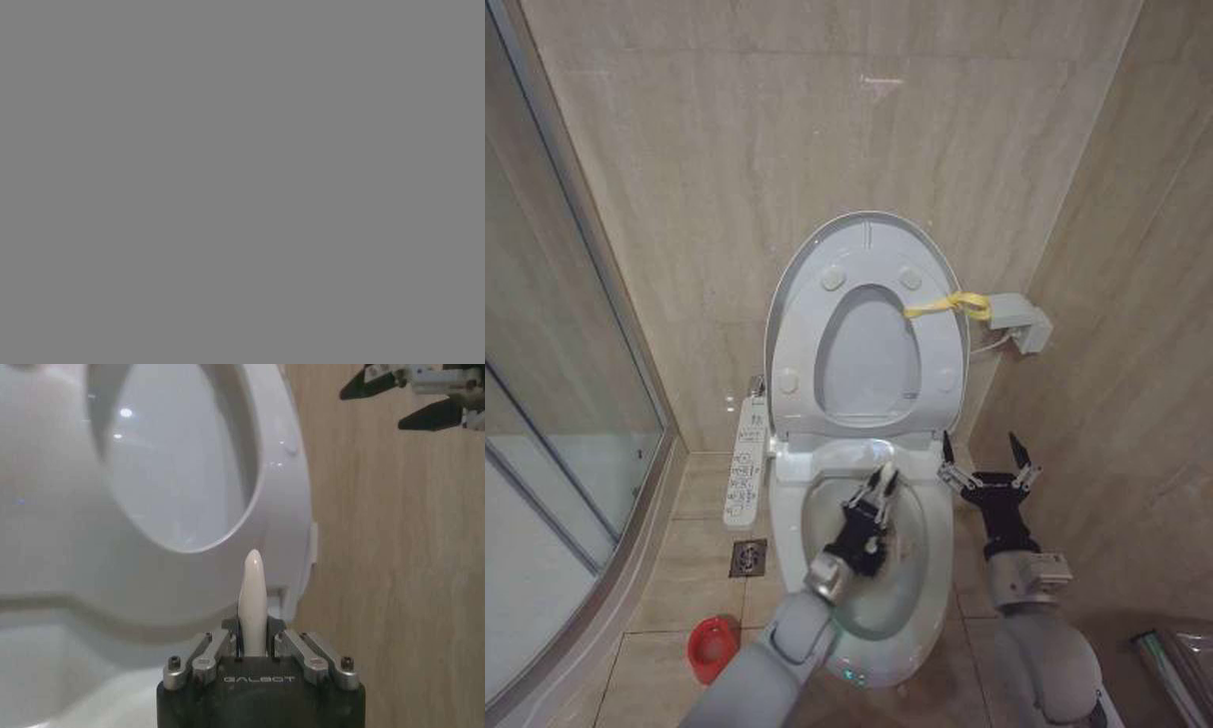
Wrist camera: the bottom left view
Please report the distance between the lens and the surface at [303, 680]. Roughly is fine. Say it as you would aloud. Four inches.
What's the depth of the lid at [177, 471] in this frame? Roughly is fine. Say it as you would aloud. Fourteen inches.
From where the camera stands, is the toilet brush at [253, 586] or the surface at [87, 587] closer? The toilet brush at [253, 586].
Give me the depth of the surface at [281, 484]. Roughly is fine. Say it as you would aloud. Fourteen inches.
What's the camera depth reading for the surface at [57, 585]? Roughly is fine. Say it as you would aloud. Nine inches.
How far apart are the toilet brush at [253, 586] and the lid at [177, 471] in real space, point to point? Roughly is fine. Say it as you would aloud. Nine inches.
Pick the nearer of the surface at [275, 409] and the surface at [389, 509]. The surface at [275, 409].
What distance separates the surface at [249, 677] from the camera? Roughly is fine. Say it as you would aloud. Four inches.
